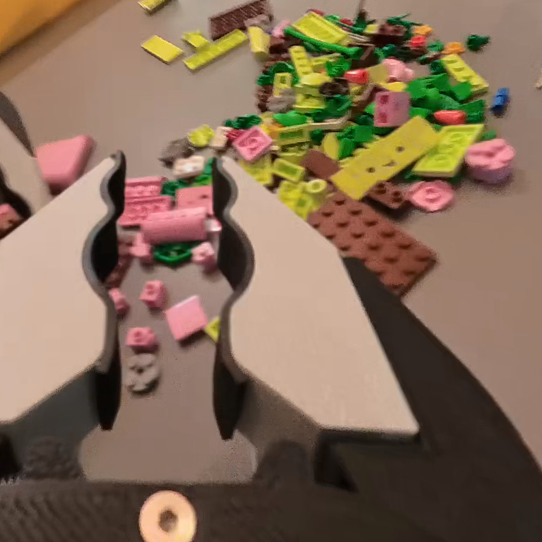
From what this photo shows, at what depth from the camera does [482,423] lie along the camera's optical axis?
75mm

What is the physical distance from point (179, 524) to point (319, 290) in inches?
1.82

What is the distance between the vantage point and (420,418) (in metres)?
0.07

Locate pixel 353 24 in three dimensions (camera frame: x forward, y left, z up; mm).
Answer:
(291, -49, 157)

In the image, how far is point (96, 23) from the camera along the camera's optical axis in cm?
42.1

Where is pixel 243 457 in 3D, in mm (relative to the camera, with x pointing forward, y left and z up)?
(178, 13, -64)

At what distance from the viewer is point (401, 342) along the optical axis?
84 mm

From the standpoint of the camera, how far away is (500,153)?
208 mm

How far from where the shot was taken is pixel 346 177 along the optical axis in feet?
0.73

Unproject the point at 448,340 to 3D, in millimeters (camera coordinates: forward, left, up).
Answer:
(185, -57, -22)

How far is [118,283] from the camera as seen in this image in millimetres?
231

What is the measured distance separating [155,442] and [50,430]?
0.13 m

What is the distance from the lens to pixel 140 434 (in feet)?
0.62

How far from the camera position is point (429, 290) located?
19.6cm
